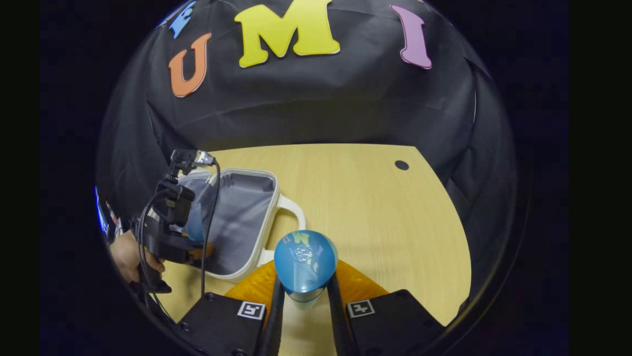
Is pixel (335, 303) or is pixel (385, 191) the farther one from the camera? -> pixel (385, 191)
Along the viewing direction, how far away is pixel (422, 118), in mm? -> approximately 521 millimeters
How far back from the lens is pixel (212, 78), in mm? -> approximately 473 millimeters
From this vantage point, how far off is pixel (318, 154), in mm? -> approximately 592 millimeters
the camera and pixel (235, 119) less than 500 millimeters apart? -> no
What's the camera's distance to pixel (231, 94), in mm? -> approximately 522 millimeters
If you stretched a string from pixel (318, 154) straight to pixel (212, 78), how long would it be, in mm? -> approximately 553 millimeters
